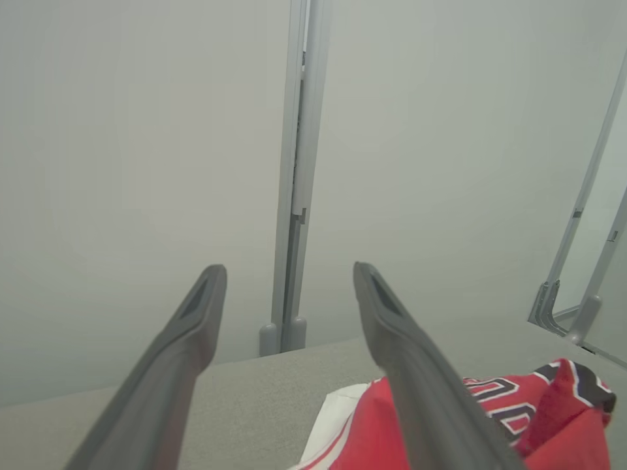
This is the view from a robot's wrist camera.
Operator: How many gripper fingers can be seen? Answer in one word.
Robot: Two
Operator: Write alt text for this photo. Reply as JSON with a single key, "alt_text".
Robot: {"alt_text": "Two grey gripper fingers in front of pale panels, with a red, white and black fabric item on a grey surface"}
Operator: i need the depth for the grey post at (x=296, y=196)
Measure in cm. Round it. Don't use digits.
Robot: sixty-three centimetres
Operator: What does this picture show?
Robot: Two grey gripper fingers reach over a grey surface where a red fabric item with white and black markings lies, with pale panels behind.
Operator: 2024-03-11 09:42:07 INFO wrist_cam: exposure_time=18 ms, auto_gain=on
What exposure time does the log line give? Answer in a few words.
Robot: 18 ms
